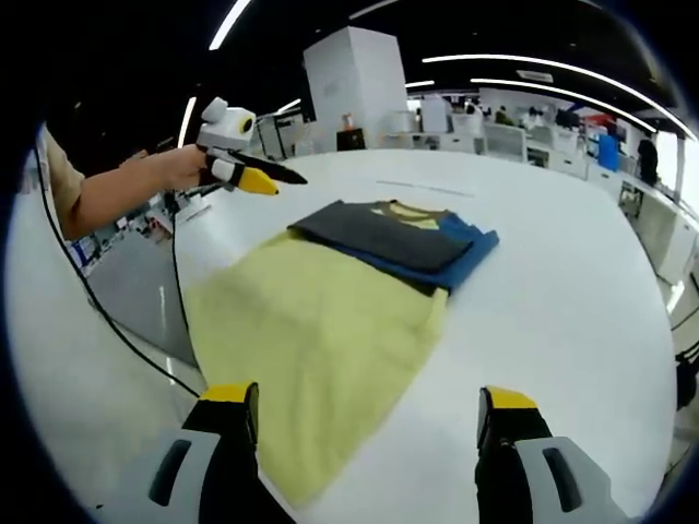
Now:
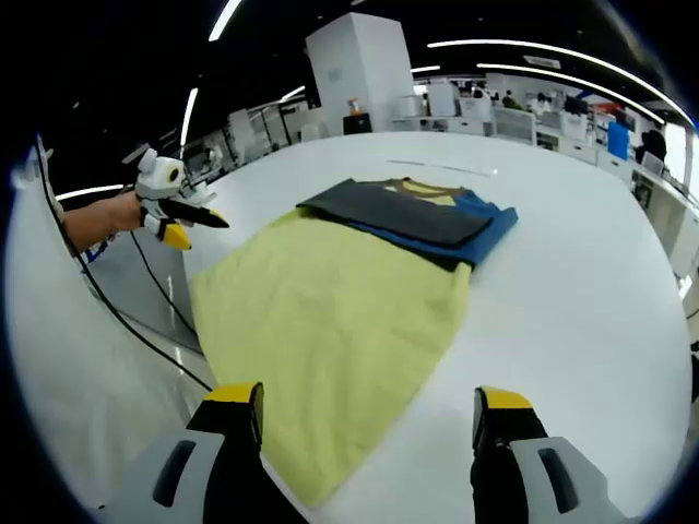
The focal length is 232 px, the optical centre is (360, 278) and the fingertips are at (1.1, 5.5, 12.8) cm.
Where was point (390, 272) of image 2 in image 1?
[372, 296]
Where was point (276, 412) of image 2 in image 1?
[265, 420]
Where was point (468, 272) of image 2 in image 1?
[444, 296]
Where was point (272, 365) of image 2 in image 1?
[262, 377]
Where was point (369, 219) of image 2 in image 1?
[355, 243]
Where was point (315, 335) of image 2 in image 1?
[301, 352]
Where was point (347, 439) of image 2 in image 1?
[329, 447]
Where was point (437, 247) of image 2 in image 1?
[416, 272]
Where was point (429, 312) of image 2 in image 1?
[407, 334]
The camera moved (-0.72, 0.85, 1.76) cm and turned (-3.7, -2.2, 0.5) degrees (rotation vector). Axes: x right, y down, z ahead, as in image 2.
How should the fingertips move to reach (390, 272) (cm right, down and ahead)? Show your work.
Match in image 1: (372, 296)
Lens distortion: small
Without the rotation = (372, 296) rotated by (3.7, 2.2, -0.5) degrees = (381, 281)
Parallax in x = 381 − 390 = -9 px, too small to triangulate
Estimated depth ≈ 23.0 cm
Right of the camera = (x − centre x) × depth / focal length = (390 − 360) × 23.0 / 232 = 3.0 cm
Down from the camera = (y − centre y) × depth / focal length = (272 − 278) × 23.0 / 232 = -0.6 cm
From the fingertips = (right, down, depth) − fingertips = (3.0, -0.6, 23.0) − (1.1, 5.5, 12.8) = (1.9, -6.1, 10.2) cm
Between the fingers? no
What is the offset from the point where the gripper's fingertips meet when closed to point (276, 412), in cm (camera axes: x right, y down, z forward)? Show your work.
Match in image 1: (265, 420)
Lens distortion: too large to triangulate
Estimated depth ≈ 14.1 cm
Right of the camera ≈ -6.1 cm
Down from the camera ≈ 9.8 cm
From the fingertips = (right, down, depth) − fingertips = (-6.1, 9.8, 14.1) − (1.1, 5.5, 12.8) = (-7.2, 4.3, 1.3) cm
Between the fingers? no
